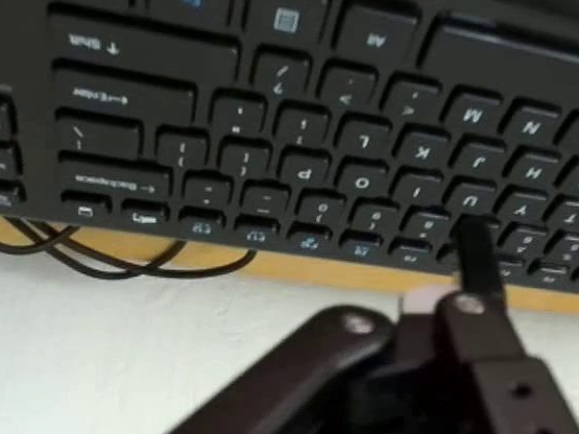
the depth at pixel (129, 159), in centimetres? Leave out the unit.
24.5

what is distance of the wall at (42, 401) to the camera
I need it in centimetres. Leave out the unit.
36.1

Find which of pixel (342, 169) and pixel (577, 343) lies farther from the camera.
pixel (577, 343)

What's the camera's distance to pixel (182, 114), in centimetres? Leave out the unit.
22.7

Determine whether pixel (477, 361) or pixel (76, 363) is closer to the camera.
pixel (477, 361)

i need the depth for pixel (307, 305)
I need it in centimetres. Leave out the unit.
39.6

